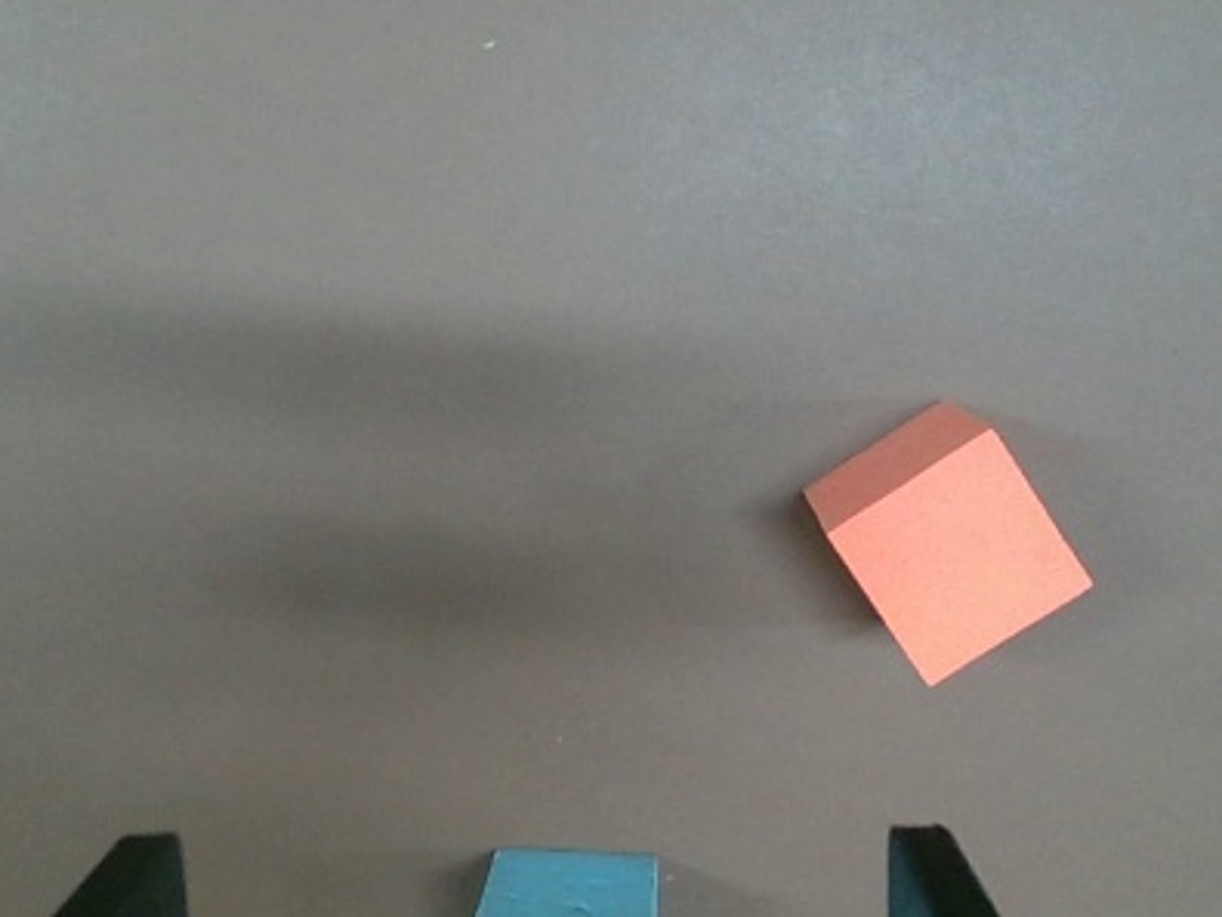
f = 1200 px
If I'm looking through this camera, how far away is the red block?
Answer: 36 cm.
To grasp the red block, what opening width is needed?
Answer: 6 cm.
